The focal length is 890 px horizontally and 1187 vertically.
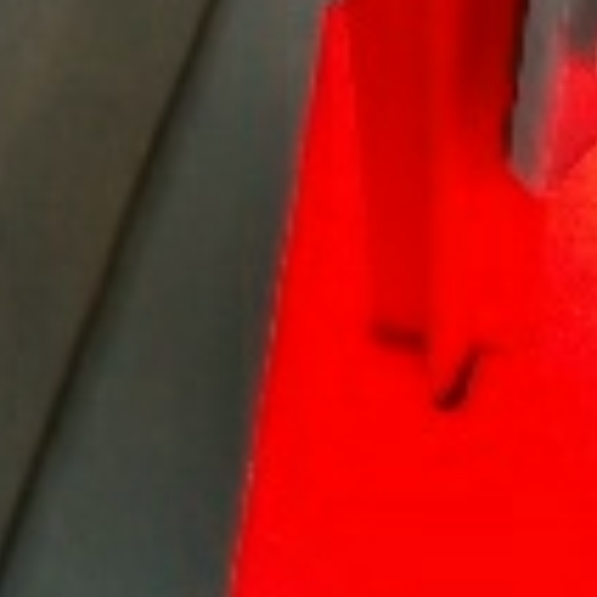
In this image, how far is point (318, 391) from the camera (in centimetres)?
20.1

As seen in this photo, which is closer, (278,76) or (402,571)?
(402,571)

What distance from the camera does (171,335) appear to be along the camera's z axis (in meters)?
0.273

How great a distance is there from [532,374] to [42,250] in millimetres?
148

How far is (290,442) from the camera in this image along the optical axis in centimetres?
19.7

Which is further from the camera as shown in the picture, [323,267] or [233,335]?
[233,335]

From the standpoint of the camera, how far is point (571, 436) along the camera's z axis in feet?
0.608

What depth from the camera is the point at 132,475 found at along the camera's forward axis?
0.256m

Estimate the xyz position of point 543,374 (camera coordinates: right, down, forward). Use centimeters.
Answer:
(5.5, 1.3, 19.3)

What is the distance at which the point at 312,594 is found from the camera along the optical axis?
182 mm

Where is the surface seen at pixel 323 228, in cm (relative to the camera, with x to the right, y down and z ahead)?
(0.7, -1.3, 21.9)

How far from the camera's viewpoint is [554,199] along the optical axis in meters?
0.212

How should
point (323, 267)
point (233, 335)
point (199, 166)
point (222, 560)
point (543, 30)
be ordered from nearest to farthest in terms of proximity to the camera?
point (543, 30)
point (323, 267)
point (222, 560)
point (233, 335)
point (199, 166)

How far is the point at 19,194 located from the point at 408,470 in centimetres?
13.9

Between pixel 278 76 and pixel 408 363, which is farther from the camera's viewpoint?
pixel 278 76

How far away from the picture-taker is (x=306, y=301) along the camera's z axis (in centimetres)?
21.1

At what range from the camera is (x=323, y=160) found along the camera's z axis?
22.8cm

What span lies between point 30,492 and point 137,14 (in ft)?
0.399

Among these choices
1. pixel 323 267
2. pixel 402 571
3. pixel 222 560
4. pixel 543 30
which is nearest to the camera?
pixel 543 30

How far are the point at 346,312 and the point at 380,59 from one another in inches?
3.24

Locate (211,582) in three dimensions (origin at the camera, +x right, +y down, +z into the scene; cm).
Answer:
(-2.2, 5.6, 23.9)

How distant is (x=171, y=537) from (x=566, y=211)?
4.85 inches

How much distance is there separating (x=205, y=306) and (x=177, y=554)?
5.8 cm
